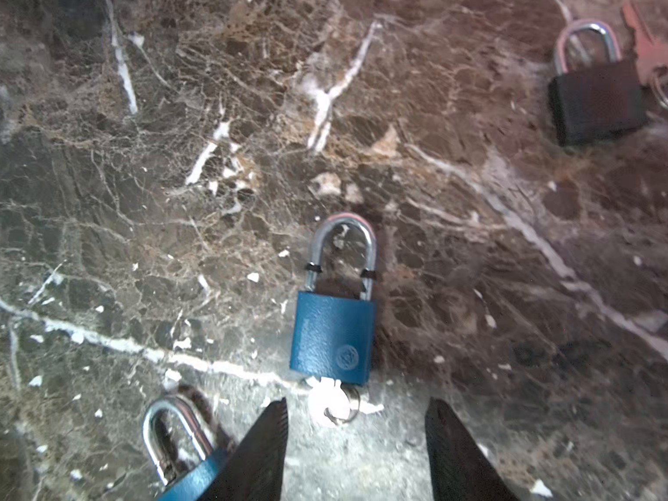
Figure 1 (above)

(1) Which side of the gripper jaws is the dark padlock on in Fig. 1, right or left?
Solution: Right.
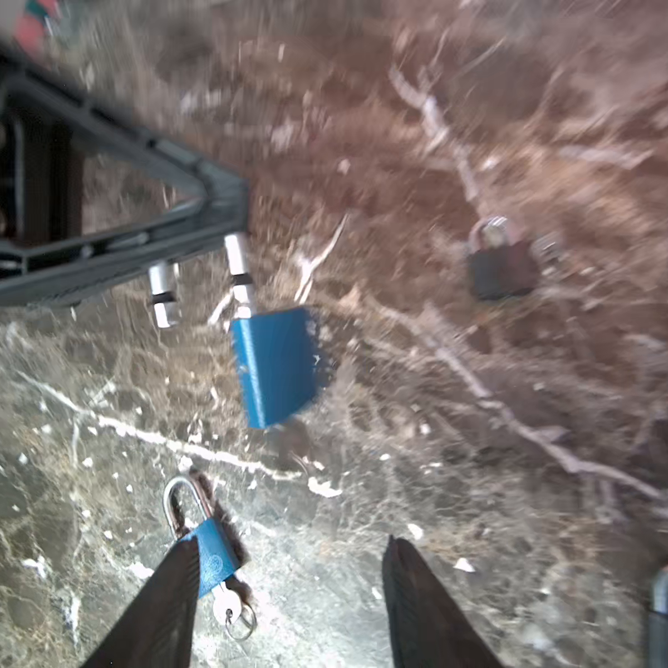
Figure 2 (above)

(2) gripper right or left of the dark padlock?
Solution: Left.
